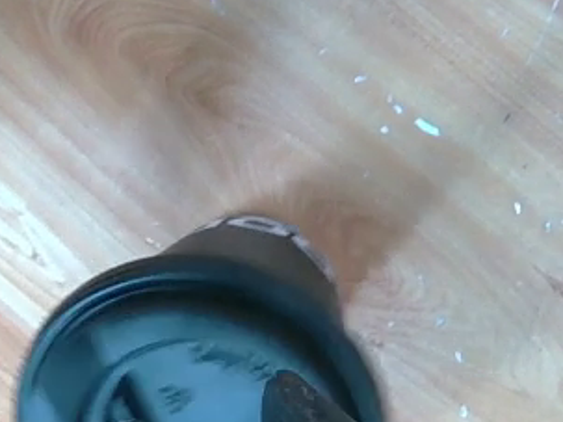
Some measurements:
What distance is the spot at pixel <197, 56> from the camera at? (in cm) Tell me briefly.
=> The distance from the camera to the spot at pixel <197, 56> is 27.4 cm.
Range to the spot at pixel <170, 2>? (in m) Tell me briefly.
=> The distance between the lens and the spot at pixel <170, 2> is 0.271 m.
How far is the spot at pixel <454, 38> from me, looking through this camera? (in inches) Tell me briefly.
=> The z-distance from the camera to the spot at pixel <454, 38> is 10.2 in.
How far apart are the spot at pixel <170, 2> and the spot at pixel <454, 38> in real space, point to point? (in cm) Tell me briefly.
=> distance from the spot at pixel <170, 2> to the spot at pixel <454, 38> is roughly 9.2 cm
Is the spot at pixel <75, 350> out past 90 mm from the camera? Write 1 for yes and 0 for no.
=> 1
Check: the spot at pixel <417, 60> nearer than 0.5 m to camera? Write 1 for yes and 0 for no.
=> 1
